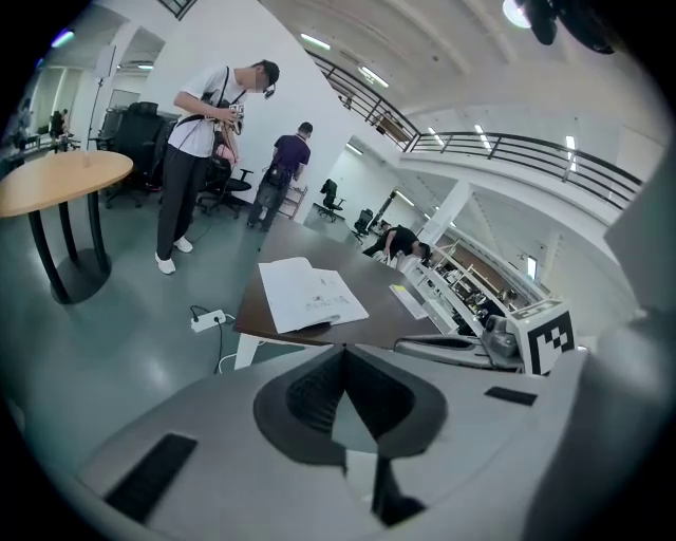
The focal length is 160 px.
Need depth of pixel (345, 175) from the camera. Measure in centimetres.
Around 500.3 cm.
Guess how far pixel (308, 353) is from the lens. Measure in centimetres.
Around 8.9 cm.
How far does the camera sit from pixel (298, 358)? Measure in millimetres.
Around 81 mm.
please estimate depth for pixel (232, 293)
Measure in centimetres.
Around 118.9 cm.
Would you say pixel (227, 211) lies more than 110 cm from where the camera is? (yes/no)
Yes.
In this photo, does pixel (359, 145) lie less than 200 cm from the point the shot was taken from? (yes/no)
No.
